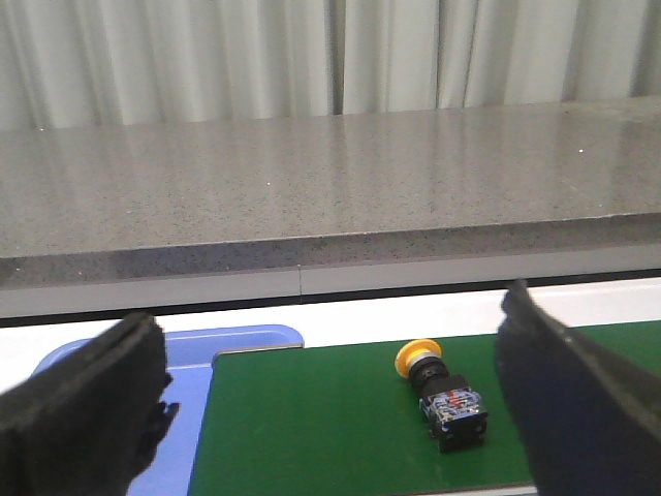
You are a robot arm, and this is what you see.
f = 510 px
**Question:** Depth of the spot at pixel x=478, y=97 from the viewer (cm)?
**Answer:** About 125.6cm

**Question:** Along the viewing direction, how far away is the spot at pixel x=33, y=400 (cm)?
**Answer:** About 7.0cm

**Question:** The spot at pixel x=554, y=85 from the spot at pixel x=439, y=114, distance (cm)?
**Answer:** About 31.6cm

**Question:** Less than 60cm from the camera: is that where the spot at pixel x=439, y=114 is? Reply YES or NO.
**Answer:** NO

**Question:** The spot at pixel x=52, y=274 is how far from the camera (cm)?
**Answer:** About 59.3cm

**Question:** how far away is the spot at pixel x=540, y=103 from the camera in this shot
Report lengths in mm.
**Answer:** About 1235mm

